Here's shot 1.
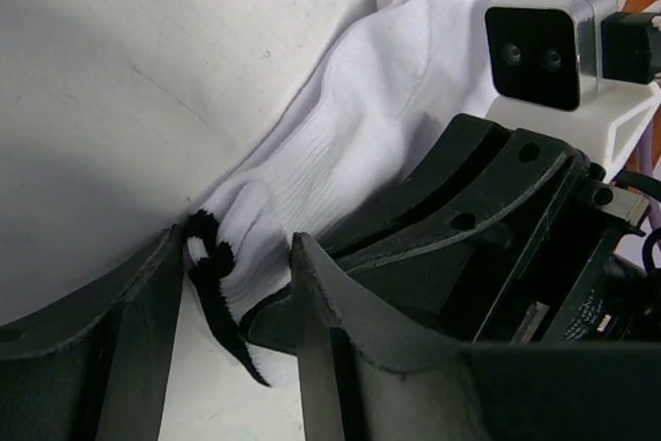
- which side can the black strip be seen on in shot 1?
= left
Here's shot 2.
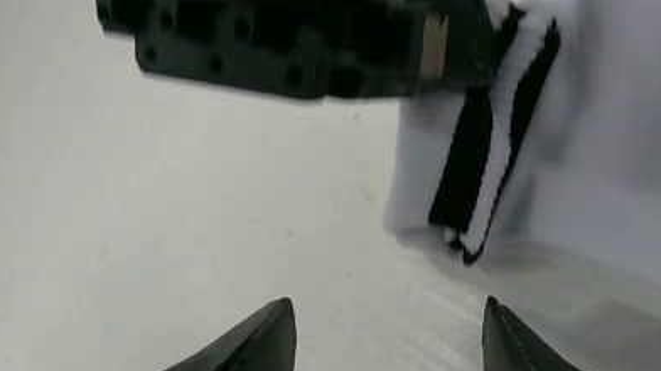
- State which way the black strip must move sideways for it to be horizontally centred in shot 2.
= left
